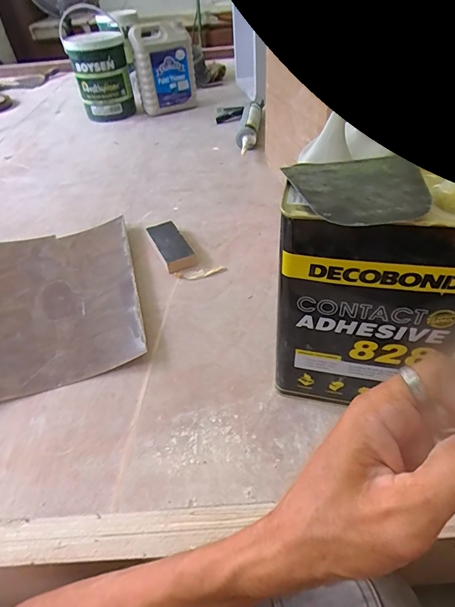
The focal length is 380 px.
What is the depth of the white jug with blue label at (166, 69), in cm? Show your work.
Edges: (156, 22), (174, 112)
Physical size: about 31.7 cm
Apparent size = sqrt((174 - 156)^2 + (112 - 22)^2) = 92 px
Depth = focal length * physical size / apparent size = 380 * 31.7 / 92 = 130.9 cm
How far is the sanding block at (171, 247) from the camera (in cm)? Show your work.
Edges: (160, 223), (185, 269)
Physical size: about 9.5 cm
Apparent size = sqrt((185 - 160)^2 + (269 - 223)^2) = 52 px
Depth = focal length * physical size / apparent size = 380 * 9.5 / 52 = 69.4 cm
